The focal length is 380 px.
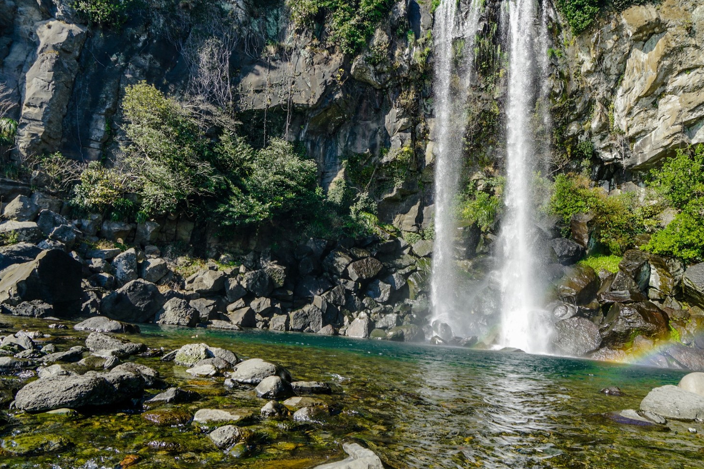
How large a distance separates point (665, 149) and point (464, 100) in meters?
11.6

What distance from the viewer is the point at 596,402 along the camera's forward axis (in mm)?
6302

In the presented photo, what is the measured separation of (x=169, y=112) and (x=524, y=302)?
21366 mm

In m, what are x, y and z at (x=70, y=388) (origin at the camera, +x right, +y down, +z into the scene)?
(-3.16, 1.76, 4.50)

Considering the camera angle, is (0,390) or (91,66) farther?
(91,66)

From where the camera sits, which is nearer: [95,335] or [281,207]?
[95,335]

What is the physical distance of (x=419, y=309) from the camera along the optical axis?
71.5ft

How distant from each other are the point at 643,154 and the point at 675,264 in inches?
267

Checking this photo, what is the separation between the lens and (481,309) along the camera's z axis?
66.9 ft

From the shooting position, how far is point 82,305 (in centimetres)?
1592

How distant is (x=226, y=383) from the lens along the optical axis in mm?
6100

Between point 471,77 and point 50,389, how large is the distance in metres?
26.2

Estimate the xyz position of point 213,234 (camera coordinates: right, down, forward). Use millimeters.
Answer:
(-7911, 87, 22999)

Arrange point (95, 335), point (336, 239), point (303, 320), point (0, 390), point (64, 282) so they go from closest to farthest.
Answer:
point (0, 390) < point (95, 335) < point (64, 282) < point (303, 320) < point (336, 239)

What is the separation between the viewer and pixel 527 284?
20.0 metres

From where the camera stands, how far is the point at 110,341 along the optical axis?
8356mm

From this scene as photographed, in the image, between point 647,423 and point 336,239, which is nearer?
point 647,423

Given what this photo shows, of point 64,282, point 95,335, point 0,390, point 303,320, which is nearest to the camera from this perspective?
point 0,390

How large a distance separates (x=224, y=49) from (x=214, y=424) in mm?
27543

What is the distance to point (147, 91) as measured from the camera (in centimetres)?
2159

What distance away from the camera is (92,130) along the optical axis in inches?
952

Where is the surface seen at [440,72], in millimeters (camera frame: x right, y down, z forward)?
(5962, -10575, 25441)

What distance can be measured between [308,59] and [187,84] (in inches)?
313
